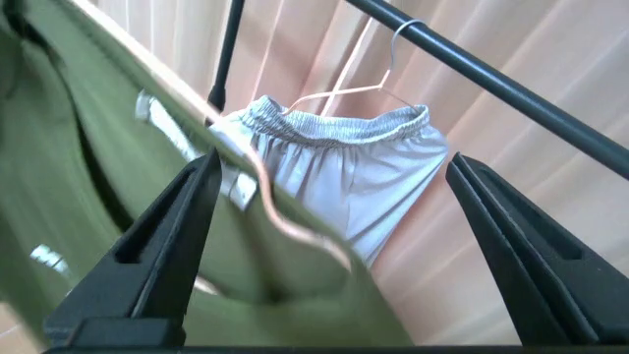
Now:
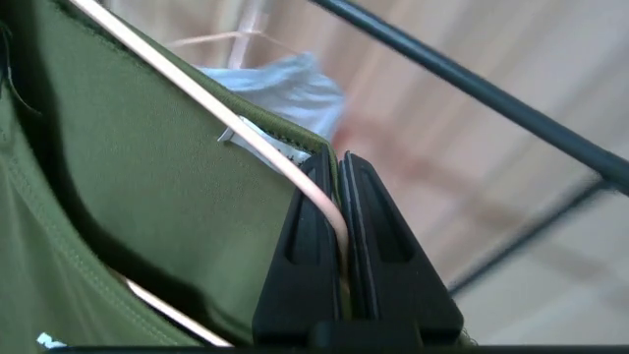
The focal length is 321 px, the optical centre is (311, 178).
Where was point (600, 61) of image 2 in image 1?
out of view
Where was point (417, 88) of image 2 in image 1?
[530, 146]
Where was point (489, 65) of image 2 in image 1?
[628, 132]
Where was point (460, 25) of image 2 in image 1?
[596, 86]
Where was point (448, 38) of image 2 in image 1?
[578, 99]
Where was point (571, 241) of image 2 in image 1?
out of view
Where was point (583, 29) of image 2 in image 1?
out of view
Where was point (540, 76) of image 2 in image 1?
out of view
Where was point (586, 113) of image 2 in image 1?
out of view
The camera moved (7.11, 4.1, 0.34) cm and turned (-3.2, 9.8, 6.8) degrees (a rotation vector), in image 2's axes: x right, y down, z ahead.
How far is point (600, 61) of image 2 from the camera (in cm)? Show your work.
In image 1: out of view, so can't triangulate
Estimated depth ~ 46.1 cm
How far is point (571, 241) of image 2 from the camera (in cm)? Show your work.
In image 1: out of view, so can't triangulate
Estimated depth ~ 67.8 cm
